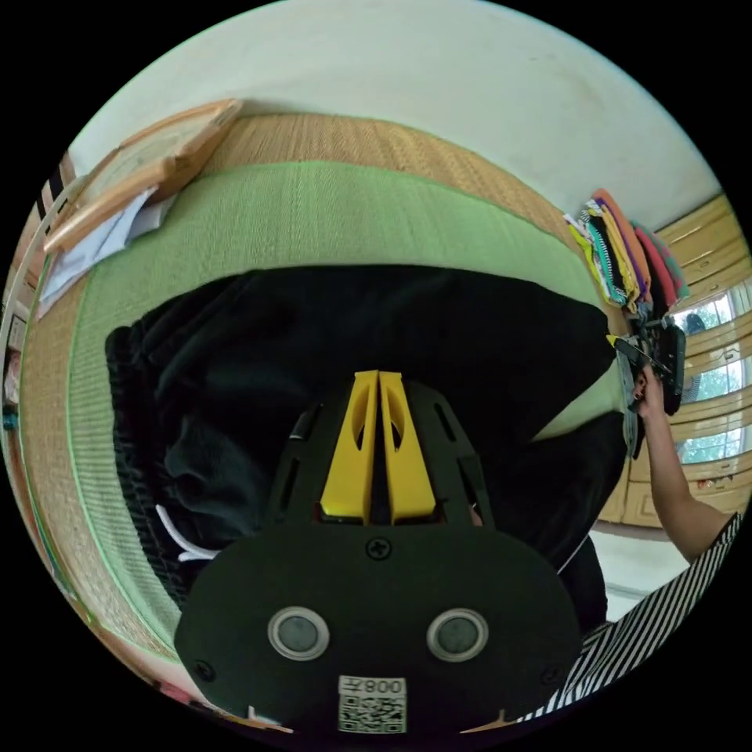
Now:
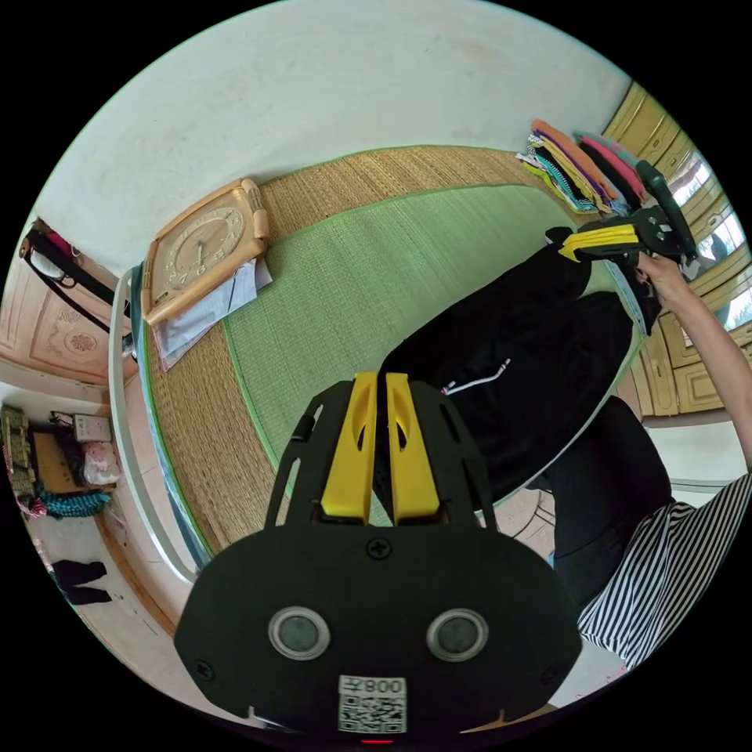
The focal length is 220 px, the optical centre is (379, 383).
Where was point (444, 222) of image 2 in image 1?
[470, 235]
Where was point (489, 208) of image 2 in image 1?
[530, 250]
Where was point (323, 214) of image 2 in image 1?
[296, 156]
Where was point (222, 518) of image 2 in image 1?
out of view
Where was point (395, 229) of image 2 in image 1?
[393, 209]
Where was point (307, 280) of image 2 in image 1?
[203, 238]
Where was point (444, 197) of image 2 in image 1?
[480, 208]
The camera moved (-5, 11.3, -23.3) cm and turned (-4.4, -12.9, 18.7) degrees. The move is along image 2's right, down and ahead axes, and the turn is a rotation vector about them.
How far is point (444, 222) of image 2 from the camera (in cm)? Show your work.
Match in image 1: (470, 235)
Lens distortion: too large to triangulate
Depth by eye ≈ 48.3 cm
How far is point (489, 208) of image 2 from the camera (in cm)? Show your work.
Match in image 1: (530, 250)
Lens distortion: too large to triangulate
Depth by eye ≈ 50.4 cm
